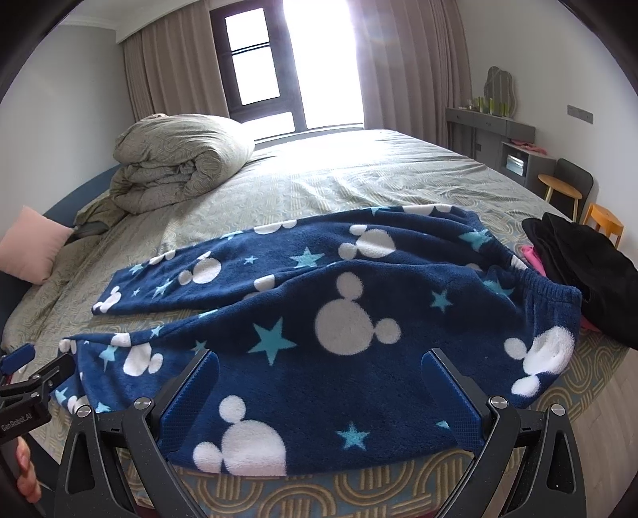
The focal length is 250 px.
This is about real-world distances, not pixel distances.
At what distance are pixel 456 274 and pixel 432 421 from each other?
6.46 inches

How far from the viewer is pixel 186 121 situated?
28.79 inches

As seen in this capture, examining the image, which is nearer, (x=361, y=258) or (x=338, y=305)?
(x=338, y=305)

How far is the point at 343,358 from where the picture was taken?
233mm

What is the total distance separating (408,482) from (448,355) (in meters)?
0.12

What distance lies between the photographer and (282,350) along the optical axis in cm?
25.1

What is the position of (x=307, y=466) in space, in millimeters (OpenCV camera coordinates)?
(-10, 149, 155)

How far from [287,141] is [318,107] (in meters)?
0.49

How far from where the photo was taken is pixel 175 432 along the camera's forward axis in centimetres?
6.5

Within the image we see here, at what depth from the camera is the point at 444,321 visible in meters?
0.23

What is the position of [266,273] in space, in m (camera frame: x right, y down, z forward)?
(-0.078, -0.008, 0.353)

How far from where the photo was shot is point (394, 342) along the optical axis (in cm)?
23.4

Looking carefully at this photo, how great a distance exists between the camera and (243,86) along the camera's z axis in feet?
5.88

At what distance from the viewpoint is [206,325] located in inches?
10.93

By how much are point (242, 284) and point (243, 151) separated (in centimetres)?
94.9

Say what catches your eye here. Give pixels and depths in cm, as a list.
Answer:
- dresser [490,127]: 141.7 cm

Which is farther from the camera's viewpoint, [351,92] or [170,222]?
[351,92]

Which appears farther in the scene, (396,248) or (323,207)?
(323,207)
